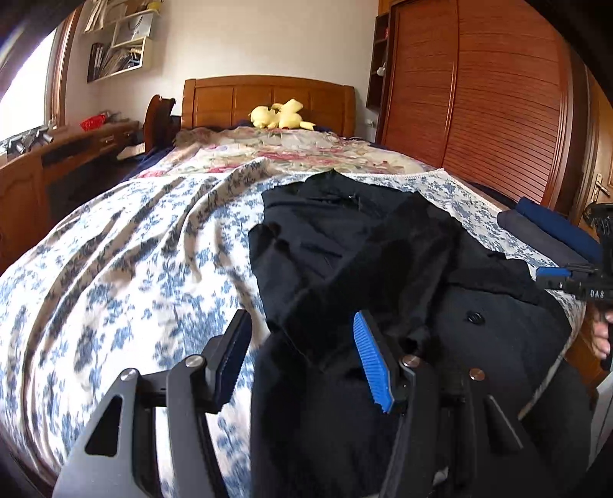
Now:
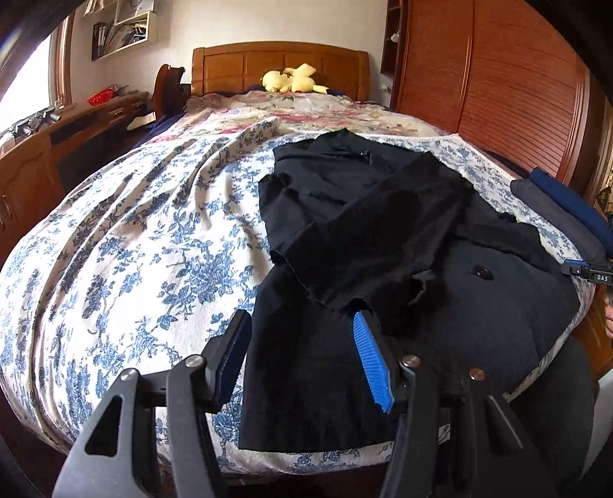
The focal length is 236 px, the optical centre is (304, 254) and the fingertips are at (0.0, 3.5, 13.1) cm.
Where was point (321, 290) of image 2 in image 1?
[319, 355]
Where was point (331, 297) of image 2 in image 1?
[330, 363]
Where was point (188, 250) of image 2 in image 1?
[179, 306]
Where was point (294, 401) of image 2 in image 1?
[300, 464]
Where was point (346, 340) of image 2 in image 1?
[346, 404]
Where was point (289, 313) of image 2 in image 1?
[288, 382]
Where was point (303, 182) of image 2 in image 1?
[293, 233]
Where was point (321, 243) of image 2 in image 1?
[317, 306]
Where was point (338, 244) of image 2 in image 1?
[334, 304]
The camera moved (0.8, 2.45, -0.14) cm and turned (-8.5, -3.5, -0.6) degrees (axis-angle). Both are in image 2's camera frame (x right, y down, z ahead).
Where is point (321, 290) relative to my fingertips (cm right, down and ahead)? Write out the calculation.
In image 1: (319, 355)
Lens distortion: too large to triangulate
Estimated depth ≈ 17.4 cm
Right of the camera = (x − centre x) × depth ÷ focal length = (321 − 304) × 17.4 ÷ 236 = 1.3 cm
Down from the camera = (y − centre y) × depth ÷ focal length = (290 − 254) × 17.4 ÷ 236 = 2.7 cm
Offset = (right, down, depth) − fingertips = (1.3, 2.7, 17.4) − (0.0, 3.5, 13.1) = (1.3, -0.8, 4.3) cm
Between the fingers? no
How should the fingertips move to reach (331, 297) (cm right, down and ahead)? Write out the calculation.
In image 1: (330, 363)
Lens distortion: too large to triangulate
Estimated depth ≈ 17.2 cm
Right of the camera = (x − centre x) × depth ÷ focal length = (331 − 304) × 17.2 ÷ 236 = 2.0 cm
Down from the camera = (y − centre y) × depth ÷ focal length = (297 − 254) × 17.2 ÷ 236 = 3.1 cm
Offset = (right, down, depth) − fingertips = (2.0, 3.1, 17.2) − (0.0, 3.5, 13.1) = (2.0, -0.4, 4.1) cm
Between the fingers? no
